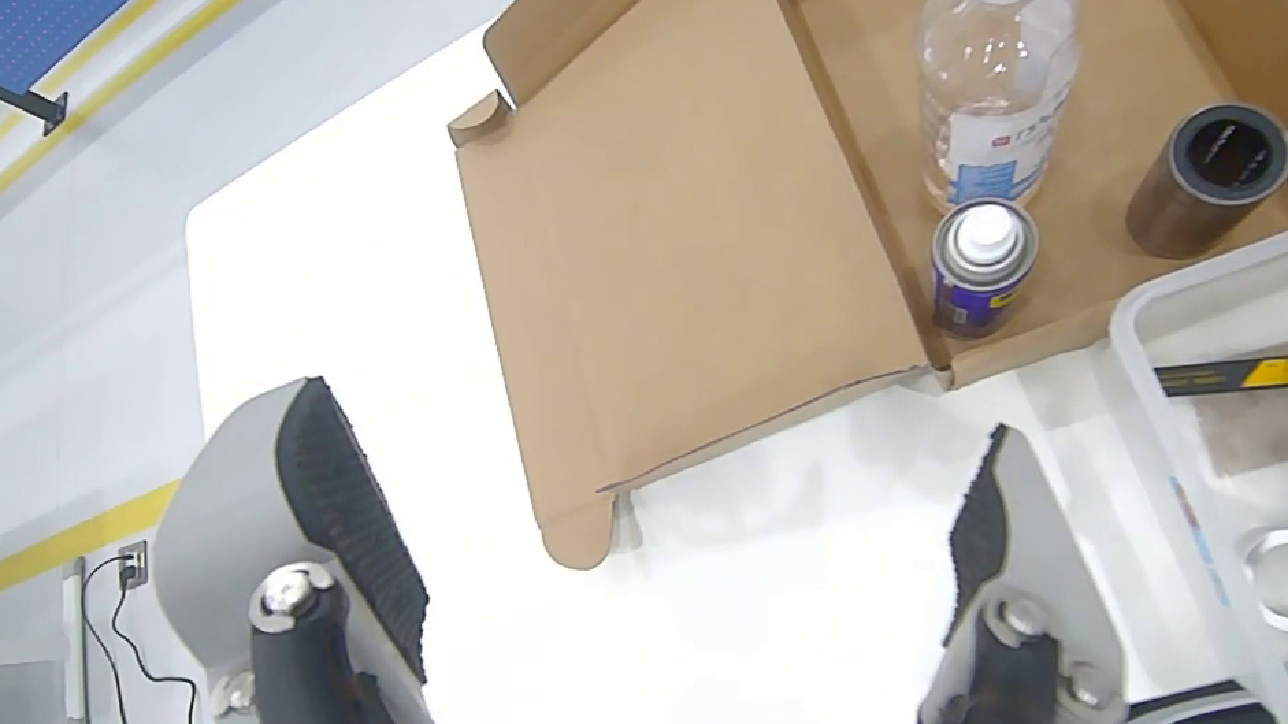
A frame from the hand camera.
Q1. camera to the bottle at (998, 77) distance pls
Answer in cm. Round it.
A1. 26 centimetres

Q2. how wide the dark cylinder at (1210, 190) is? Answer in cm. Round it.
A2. 5 centimetres

